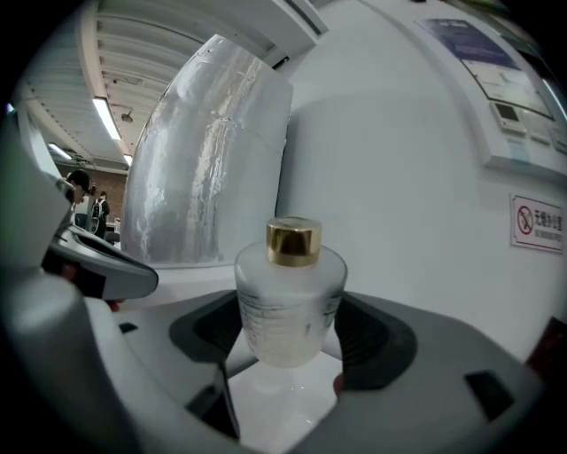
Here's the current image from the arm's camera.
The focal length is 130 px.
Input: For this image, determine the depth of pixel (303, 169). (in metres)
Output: 0.418 metres
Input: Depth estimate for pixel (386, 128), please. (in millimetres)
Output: 252 millimetres
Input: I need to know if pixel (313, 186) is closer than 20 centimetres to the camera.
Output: nope
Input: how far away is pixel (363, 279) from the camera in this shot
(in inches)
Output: 10.7 inches
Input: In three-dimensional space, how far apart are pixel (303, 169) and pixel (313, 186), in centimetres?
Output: 7.7 centimetres
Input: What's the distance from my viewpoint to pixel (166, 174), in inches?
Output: 7.6 inches
